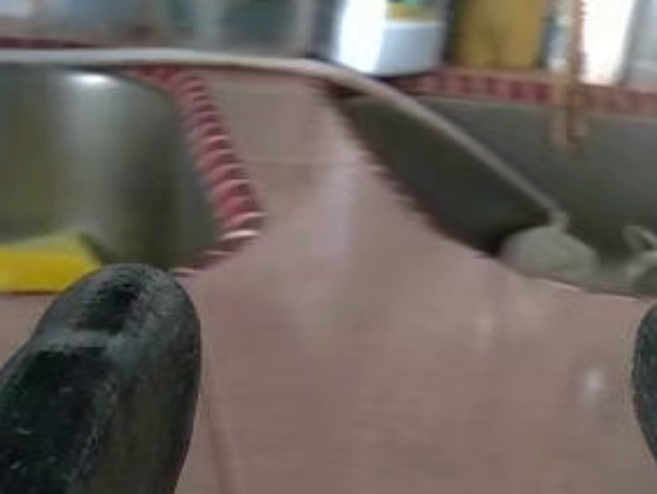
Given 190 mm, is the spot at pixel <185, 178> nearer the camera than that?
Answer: No.
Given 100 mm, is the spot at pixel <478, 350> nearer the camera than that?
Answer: No.
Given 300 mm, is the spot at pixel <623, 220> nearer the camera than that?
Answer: No.
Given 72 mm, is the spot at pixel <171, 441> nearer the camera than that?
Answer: No.
